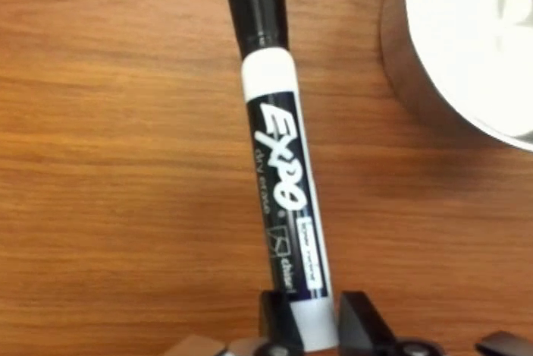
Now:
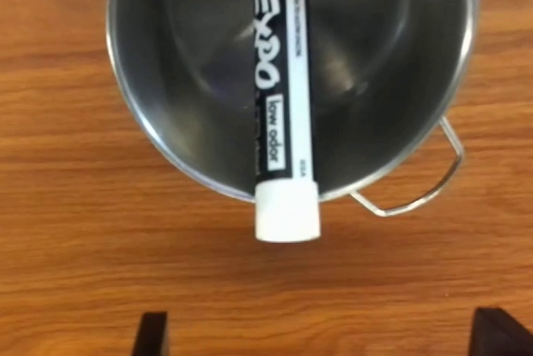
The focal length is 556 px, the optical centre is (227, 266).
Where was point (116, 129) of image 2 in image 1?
hidden
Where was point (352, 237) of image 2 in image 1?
out of view
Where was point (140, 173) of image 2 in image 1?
hidden
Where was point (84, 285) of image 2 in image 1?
[218, 321]
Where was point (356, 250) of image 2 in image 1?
out of view
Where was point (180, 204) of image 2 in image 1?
[353, 229]
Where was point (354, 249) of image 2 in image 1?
out of view
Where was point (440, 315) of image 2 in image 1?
out of view
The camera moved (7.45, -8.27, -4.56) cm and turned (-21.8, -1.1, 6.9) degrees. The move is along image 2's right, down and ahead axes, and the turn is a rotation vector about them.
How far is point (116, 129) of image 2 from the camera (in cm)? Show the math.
In image 1: hidden, so can't triangulate
Depth ~ 24.7 cm
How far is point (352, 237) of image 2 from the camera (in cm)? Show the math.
In image 1: out of view, so can't triangulate
Depth ~ 26.4 cm
